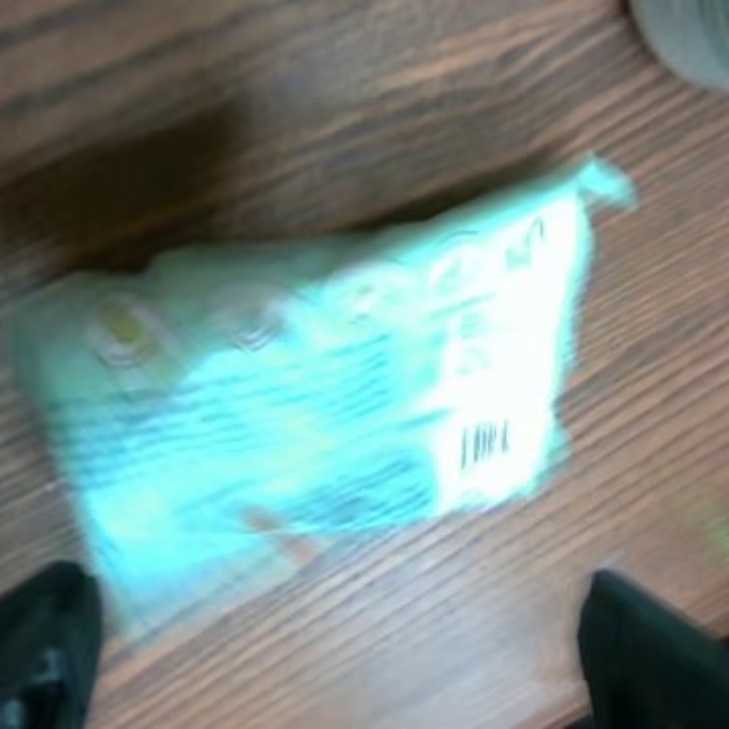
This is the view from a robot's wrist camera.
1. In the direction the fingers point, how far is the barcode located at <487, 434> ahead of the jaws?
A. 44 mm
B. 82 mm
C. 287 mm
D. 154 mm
A
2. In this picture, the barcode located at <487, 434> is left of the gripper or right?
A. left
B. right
B
